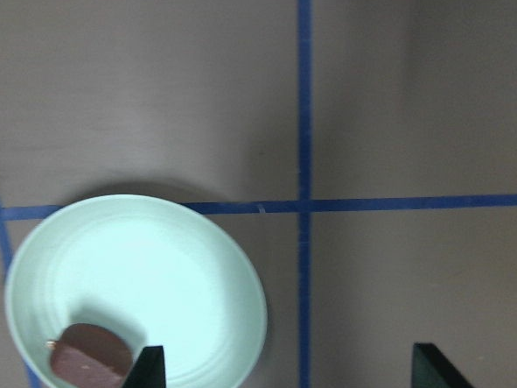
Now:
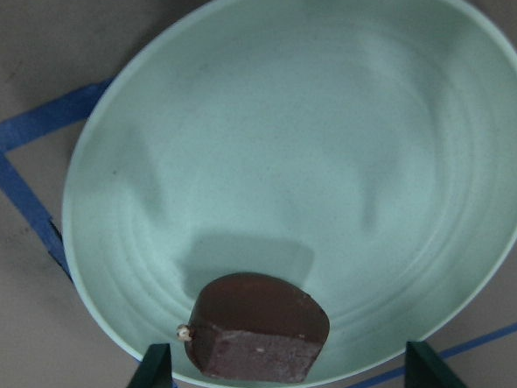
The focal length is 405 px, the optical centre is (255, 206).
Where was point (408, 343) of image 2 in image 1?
on the gripper
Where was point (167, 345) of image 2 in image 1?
on the gripper
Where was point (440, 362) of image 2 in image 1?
on the gripper
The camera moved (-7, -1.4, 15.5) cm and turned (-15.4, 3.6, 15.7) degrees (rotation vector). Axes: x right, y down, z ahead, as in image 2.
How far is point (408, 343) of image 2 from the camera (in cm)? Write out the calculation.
In image 1: it moves with the camera, so can't triangulate
Depth by eye ~ 14.5 cm
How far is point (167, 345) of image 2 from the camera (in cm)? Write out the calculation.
In image 1: it moves with the camera, so can't triangulate
Depth by eye ~ 14.5 cm
